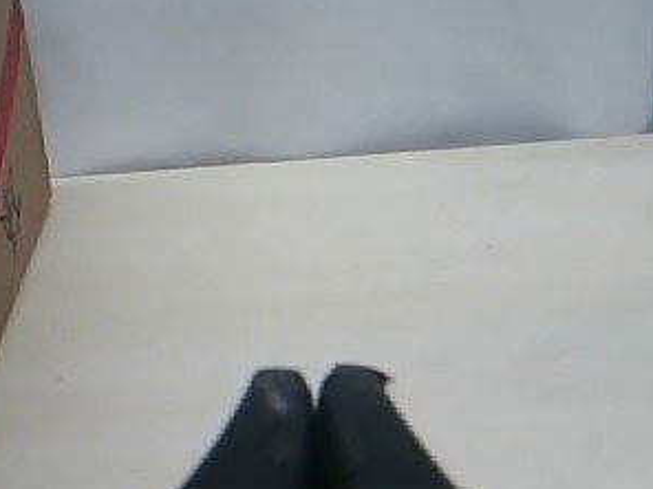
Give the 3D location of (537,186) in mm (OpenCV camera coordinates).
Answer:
(130, -36, 677)

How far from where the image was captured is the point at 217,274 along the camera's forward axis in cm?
59.0

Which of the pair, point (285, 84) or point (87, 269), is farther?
point (285, 84)

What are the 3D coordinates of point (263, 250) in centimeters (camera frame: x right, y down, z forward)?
(-3.6, 0.3, 61.4)

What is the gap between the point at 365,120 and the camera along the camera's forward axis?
0.720 meters

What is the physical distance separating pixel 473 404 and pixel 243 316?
130 millimetres

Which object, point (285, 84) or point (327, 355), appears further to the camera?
point (285, 84)

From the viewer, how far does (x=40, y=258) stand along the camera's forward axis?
610 millimetres

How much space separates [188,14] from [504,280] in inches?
10.27

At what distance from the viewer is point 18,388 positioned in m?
0.500

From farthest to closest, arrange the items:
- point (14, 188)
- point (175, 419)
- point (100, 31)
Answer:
point (100, 31), point (14, 188), point (175, 419)

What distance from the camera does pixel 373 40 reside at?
0.696m

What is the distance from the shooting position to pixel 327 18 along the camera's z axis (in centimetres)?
68.5

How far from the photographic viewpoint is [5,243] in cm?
54.8

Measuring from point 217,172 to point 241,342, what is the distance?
0.670ft

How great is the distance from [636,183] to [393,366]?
0.819 feet

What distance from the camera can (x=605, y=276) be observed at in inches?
22.74

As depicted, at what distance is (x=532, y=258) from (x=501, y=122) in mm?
165

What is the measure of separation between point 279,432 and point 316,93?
61.9 cm

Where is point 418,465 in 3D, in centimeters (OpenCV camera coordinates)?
(0.8, 1.9, 9.5)

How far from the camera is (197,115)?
70.4 centimetres

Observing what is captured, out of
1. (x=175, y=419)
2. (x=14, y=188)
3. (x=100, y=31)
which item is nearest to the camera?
(x=175, y=419)

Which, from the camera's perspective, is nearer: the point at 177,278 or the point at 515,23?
the point at 177,278
